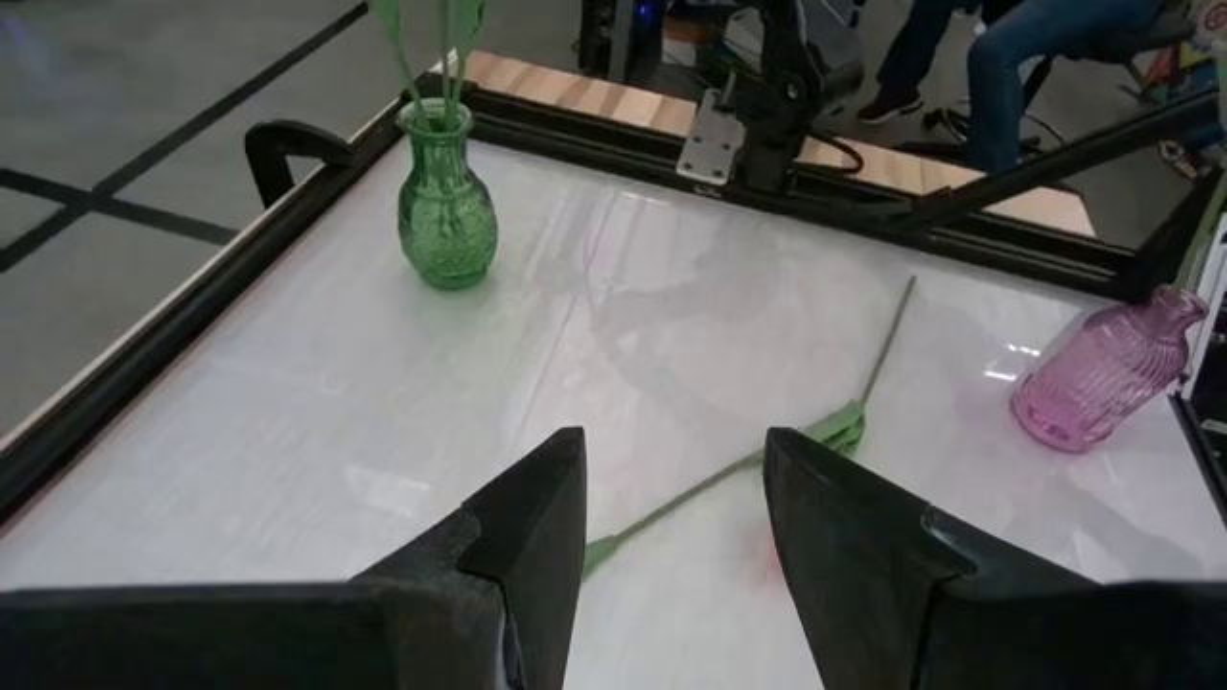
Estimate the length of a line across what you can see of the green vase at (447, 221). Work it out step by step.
Actual size: about 12.4 cm
Opposite edges: (446, 123), (449, 288)
Apparent size = sqrt((449 - 446)^2 + (288 - 123)^2) = 165 px
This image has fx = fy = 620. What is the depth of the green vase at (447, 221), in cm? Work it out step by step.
Depth = focal length * actual size / apparent size = 620 * 12.4 / 165 = 46.6 cm
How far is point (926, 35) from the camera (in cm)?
233.4
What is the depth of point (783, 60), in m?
0.515
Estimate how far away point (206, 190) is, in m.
1.849
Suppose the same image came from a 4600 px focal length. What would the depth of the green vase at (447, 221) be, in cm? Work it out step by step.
Depth = focal length * actual size / apparent size = 4600 * 12.4 / 165 = 345.7 cm
